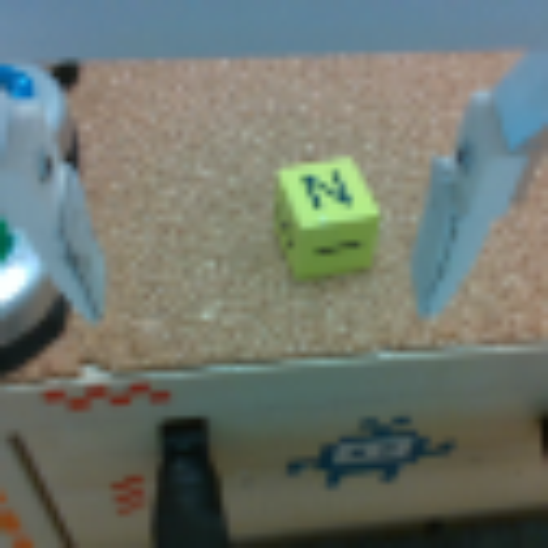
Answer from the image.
(1) Estimate the extra distance from the camera to point column 296, row 518 compared with point column 296, row 179. (Unit: metres) No need to be exact. Number only.
Solution: 0.13
(2) Of point column 146, row 342 and point column 459, row 440, which sits deeper in the scene?
Solution: point column 459, row 440
(3) I need the actual distance from point column 459, row 440 to point column 296, row 179, not the on-screen one. (Unit: metres) No need to be exact. Number only.
Solution: 0.17
(4) the depth at point column 153, row 185? (Unit: metres) No need to be exact. Number only.
Solution: 0.32
(5) For the log: distance between point column 231, row 368 and point column 153, row 185? (Unit: metres) No need to be exact. Number only.
Solution: 0.10
